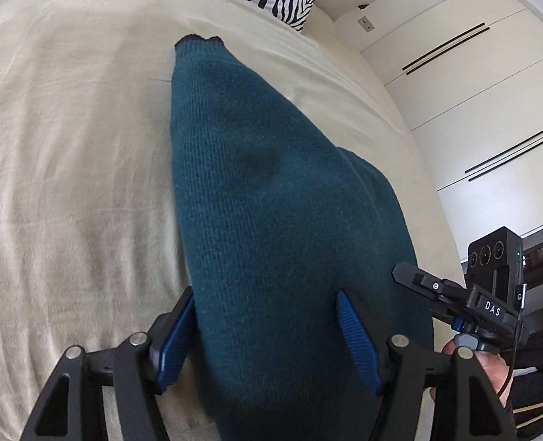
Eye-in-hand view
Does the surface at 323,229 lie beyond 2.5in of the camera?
Yes.

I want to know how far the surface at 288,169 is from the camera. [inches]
4.9in.

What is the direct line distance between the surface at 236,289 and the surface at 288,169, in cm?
6.8cm.

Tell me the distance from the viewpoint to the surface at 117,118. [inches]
3.8in.

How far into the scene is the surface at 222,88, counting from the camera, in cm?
12.3cm.

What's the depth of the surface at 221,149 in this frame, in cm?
10.6cm.

